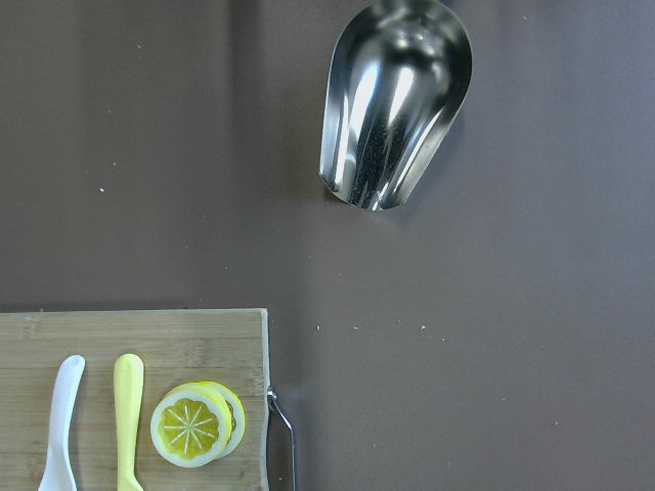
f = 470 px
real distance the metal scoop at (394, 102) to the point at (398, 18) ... 6 cm
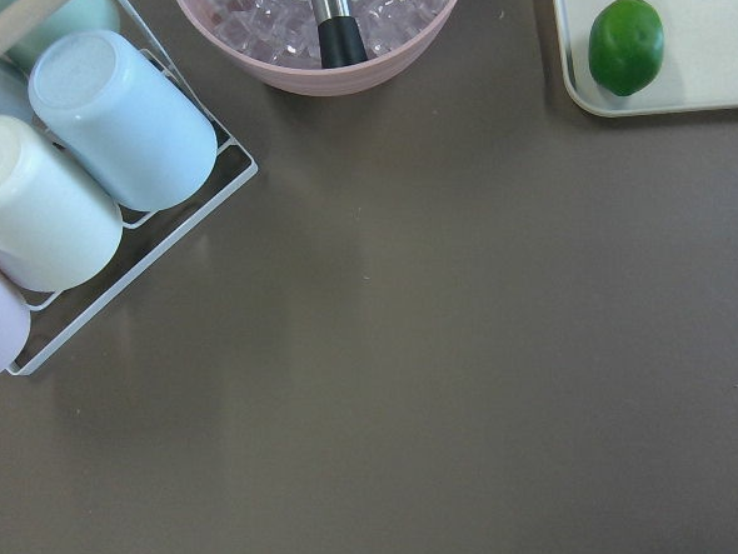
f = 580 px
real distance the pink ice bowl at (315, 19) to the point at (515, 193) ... 18 cm
